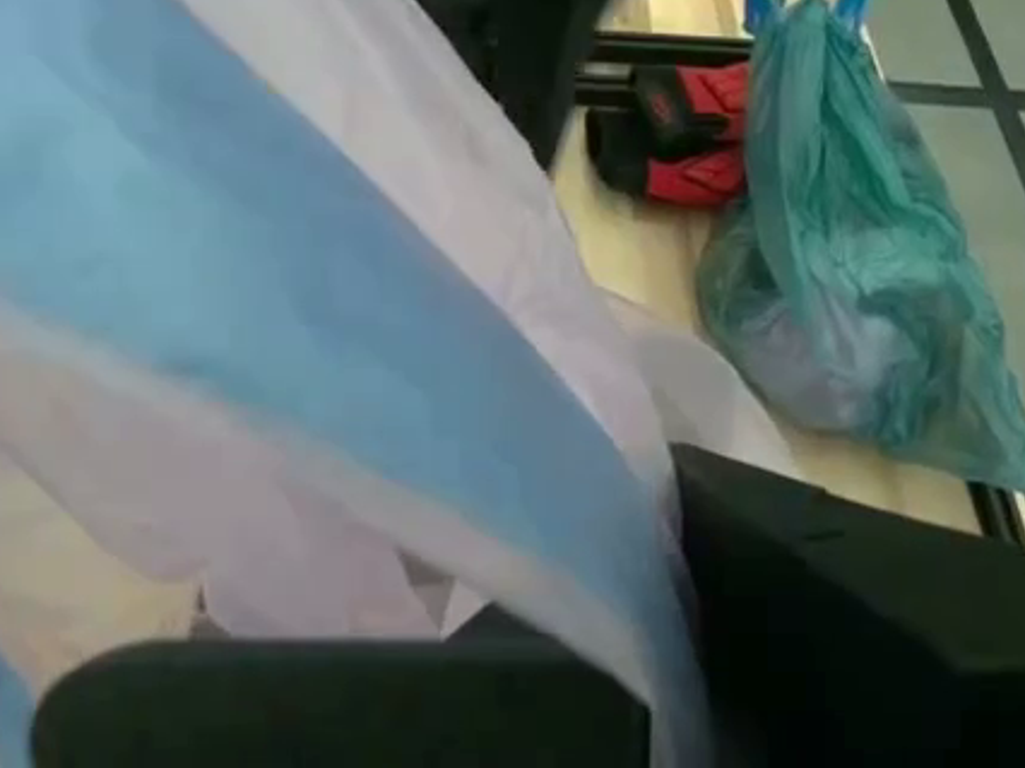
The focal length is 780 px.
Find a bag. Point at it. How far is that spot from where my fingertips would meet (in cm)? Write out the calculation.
Where the fingertips would meet: at (653, 472), depth ≈ 10.9 cm
Bag: at (845, 302), depth ≈ 48.8 cm
Ahead = object depth − fingertip depth = 48.8 − 10.9 = 37.9 cm
Right of the fingertips ≈ 15.8 cm
Down from the fingertips ≈ -4.2 cm
Total distance = √(ahead² + right² + down²) = √(37.9² + 15.8² + (-4.2)²) = 41.3 cm
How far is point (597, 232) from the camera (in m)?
0.629
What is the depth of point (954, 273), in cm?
49.7
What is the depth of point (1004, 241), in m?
1.740
